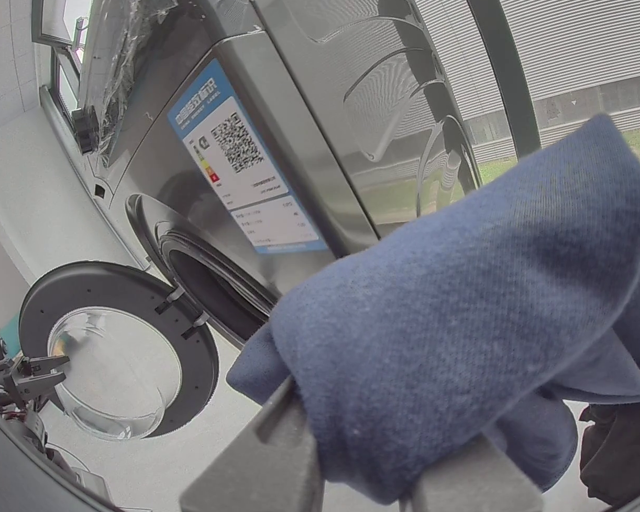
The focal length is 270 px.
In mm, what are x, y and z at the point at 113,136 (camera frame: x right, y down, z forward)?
(-196, -100, 206)

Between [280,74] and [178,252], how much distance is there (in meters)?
0.40

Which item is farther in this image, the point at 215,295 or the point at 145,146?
the point at 215,295

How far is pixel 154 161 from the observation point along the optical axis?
19.4 centimetres

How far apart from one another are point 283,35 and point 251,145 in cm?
6.2

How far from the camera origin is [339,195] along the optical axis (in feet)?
0.47

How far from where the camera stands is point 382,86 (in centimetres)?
18.3

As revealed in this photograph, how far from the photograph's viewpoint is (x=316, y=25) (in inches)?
5.09

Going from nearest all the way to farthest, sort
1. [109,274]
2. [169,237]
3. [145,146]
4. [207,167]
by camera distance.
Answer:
[207,167] < [145,146] < [169,237] < [109,274]

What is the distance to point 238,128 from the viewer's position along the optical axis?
12.0cm

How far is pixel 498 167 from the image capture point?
0.74m

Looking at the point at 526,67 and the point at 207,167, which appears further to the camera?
the point at 526,67

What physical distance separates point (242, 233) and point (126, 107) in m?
0.13

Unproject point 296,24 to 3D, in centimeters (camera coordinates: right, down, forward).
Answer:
(-1.7, -12.7, 11.8)

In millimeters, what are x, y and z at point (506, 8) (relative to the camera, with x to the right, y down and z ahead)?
(484, -637, 420)

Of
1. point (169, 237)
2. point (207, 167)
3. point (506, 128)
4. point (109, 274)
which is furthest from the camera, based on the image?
point (506, 128)

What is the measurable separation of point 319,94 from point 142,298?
1.764 ft

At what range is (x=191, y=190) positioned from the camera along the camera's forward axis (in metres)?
0.19

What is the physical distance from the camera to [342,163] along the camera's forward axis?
0.14 meters

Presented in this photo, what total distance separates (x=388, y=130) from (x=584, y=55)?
795mm

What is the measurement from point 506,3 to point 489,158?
47.6 centimetres

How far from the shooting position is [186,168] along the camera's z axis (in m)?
0.17
